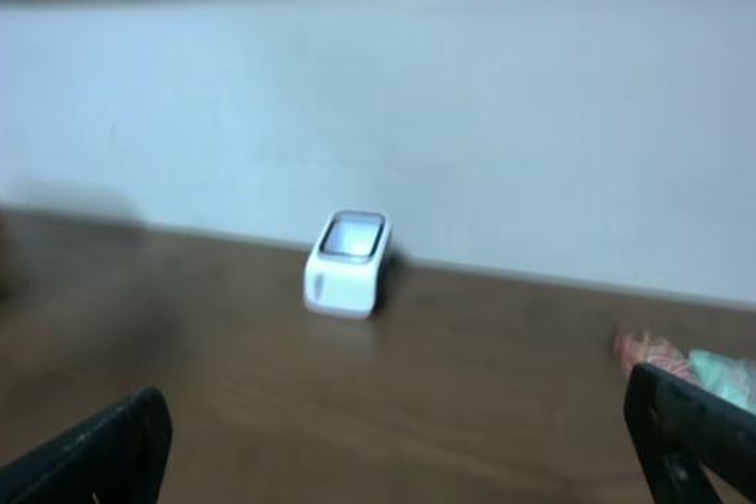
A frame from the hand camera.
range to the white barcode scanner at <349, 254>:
0.549 meters.
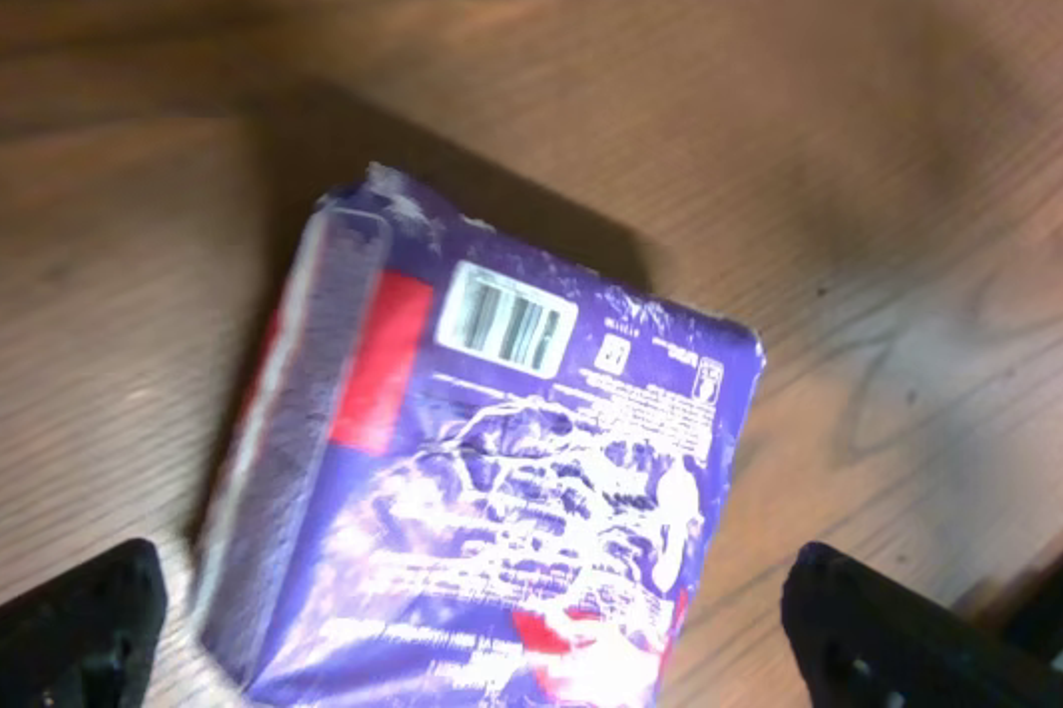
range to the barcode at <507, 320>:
0.143 meters.
